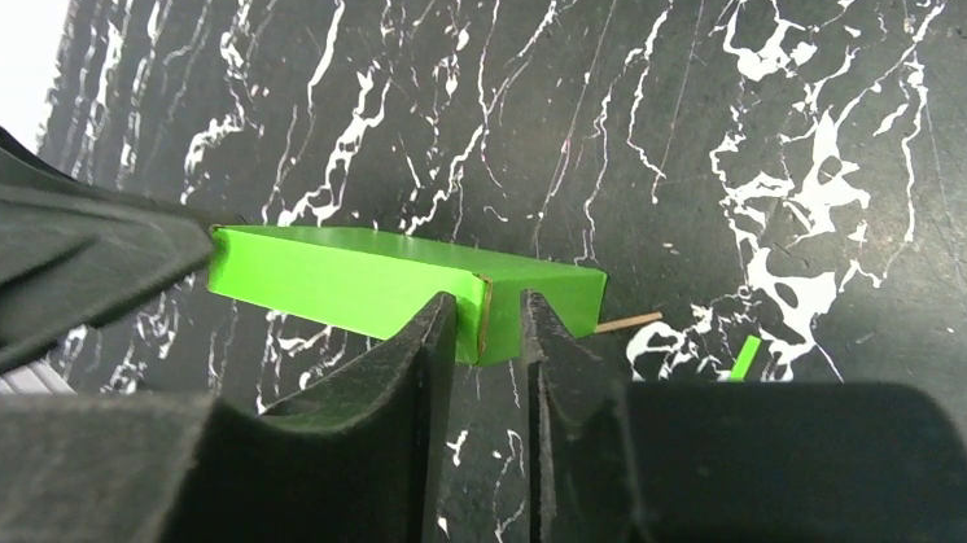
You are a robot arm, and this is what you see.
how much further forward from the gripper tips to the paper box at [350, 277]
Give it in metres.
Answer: Still 0.018 metres.
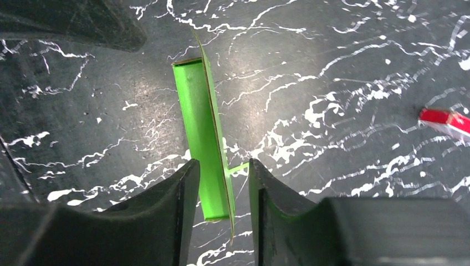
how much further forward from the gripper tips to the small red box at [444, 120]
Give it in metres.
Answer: Still 0.089 metres.
